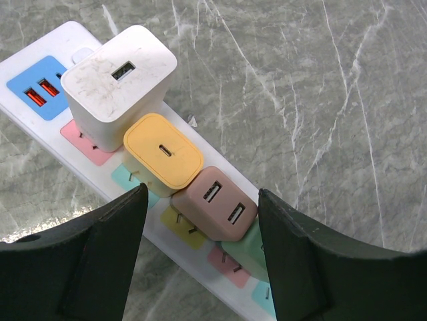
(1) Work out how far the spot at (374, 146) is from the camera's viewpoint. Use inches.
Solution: 11.8 inches
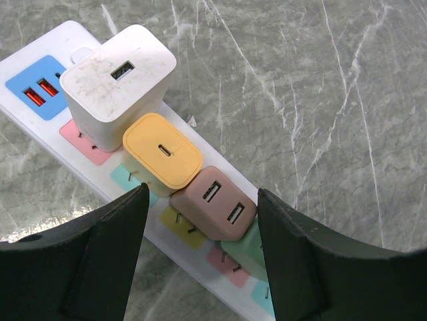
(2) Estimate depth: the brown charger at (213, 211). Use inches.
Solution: 5.5 inches
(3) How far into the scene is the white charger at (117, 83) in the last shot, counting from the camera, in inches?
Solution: 4.9 inches
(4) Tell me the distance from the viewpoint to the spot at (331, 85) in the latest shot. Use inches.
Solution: 11.8 inches
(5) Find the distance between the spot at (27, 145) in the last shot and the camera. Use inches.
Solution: 7.1 inches
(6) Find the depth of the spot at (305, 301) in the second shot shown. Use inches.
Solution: 2.9 inches
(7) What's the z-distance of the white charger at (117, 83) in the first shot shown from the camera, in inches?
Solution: 4.9 inches
